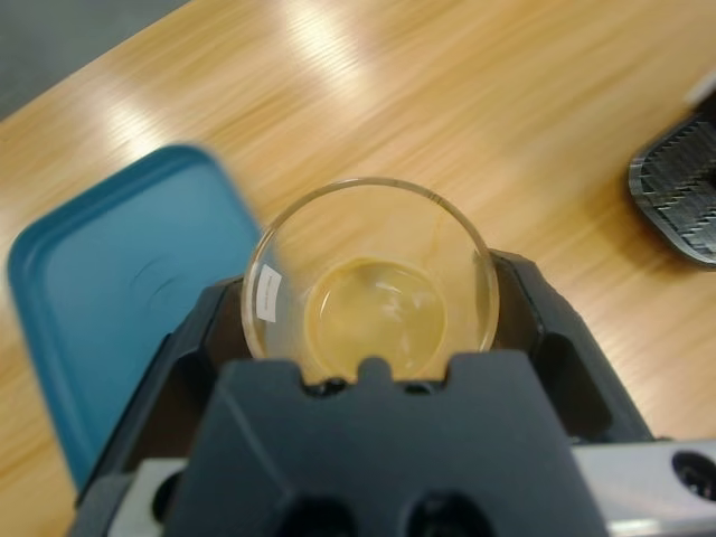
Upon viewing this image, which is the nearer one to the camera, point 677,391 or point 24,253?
point 677,391

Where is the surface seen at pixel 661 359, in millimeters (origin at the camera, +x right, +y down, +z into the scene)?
(172, 40, 190)

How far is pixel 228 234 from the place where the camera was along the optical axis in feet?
0.743

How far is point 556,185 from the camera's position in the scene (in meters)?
0.216

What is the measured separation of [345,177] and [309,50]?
0.365ft

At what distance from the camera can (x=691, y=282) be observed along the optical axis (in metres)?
0.197

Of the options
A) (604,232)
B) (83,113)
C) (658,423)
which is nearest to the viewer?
(658,423)

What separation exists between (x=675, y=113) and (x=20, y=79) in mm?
2018

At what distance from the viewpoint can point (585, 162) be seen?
218mm

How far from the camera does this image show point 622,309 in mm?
197

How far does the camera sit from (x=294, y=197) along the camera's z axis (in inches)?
9.01

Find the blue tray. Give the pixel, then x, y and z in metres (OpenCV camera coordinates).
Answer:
[106,303], at (-0.175, 0.009, 0.224)

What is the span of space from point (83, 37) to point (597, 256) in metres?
1.913

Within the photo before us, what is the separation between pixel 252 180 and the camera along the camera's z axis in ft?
0.769

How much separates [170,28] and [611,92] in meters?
0.343

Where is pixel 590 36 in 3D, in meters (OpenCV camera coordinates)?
(0.165, -0.186, 0.238)

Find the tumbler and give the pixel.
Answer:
(369,285)

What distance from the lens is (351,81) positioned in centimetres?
24.5

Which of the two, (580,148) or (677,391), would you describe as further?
(580,148)
